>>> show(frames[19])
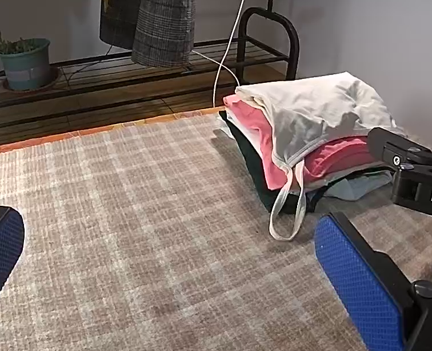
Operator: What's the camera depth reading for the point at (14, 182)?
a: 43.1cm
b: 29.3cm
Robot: a
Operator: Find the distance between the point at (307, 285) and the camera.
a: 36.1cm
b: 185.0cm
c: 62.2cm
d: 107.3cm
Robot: a
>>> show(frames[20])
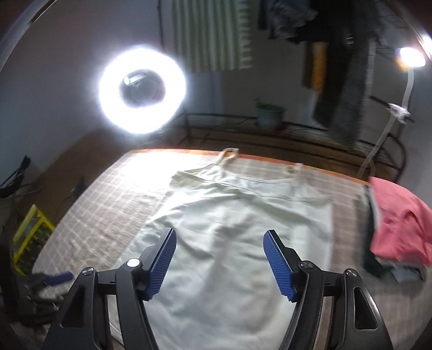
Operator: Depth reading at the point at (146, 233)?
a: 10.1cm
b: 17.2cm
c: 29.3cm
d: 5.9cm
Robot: c
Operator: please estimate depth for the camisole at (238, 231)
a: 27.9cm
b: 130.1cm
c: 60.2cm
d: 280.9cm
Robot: a
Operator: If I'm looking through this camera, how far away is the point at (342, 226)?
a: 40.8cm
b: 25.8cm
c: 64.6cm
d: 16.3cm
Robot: b
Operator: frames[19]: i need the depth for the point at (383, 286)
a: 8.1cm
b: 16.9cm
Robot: a
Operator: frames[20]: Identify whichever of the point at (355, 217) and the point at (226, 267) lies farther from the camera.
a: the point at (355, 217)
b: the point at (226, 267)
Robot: a
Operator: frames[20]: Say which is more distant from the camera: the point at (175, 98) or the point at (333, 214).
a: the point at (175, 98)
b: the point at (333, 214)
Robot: a
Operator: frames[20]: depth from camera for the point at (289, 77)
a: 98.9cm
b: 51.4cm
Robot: a
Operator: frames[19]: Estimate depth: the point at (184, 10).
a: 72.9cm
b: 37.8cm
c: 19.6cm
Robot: a
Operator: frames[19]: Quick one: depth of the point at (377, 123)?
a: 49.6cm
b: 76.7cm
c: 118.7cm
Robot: a
